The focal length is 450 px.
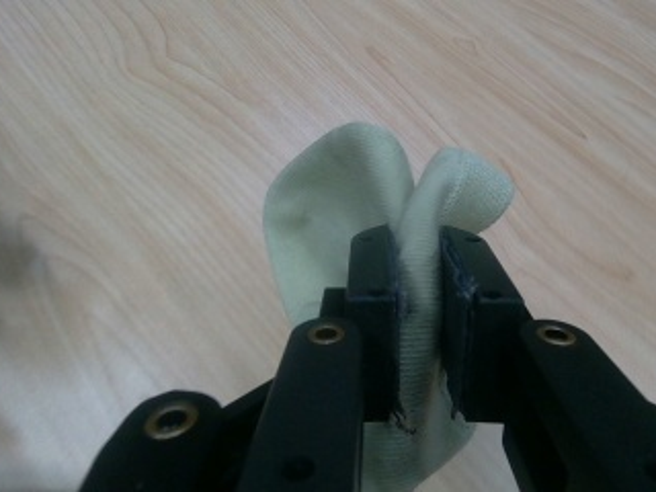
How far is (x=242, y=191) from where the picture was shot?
249 millimetres

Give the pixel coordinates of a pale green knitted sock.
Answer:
(347, 206)

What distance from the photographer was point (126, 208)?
0.802 ft

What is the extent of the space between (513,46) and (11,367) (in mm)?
347

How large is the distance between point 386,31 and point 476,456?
0.884ft

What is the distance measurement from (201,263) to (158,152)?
0.074 m

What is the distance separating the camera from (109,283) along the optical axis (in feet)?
0.743

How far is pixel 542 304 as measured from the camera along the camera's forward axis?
0.731 ft

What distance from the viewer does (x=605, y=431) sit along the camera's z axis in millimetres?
49

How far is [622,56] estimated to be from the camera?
0.303 meters

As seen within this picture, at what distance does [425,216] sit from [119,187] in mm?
201

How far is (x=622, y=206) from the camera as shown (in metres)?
0.249

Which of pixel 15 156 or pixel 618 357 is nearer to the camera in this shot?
pixel 618 357

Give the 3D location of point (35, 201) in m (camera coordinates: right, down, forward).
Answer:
(-0.151, -0.023, 0.245)

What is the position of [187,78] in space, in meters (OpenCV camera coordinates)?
(-0.086, -0.103, 0.284)

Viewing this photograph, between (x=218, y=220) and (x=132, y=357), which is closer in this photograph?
(x=132, y=357)

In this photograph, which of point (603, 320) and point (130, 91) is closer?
point (603, 320)

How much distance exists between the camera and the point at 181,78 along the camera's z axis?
283 millimetres
